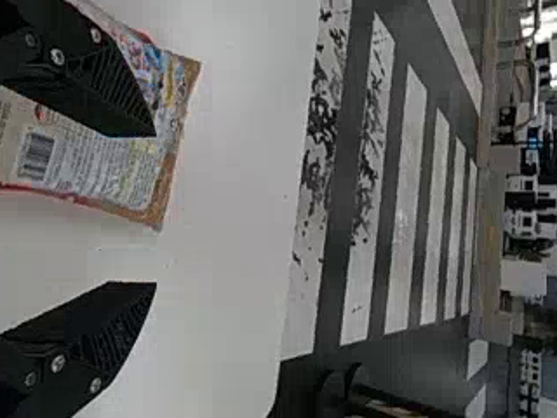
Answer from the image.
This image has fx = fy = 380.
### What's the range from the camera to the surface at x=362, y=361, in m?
2.622

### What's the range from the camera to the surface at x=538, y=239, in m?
8.766

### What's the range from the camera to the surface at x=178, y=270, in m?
0.409

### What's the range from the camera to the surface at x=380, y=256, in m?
2.795

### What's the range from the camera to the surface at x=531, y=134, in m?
6.282

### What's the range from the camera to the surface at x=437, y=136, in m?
3.949

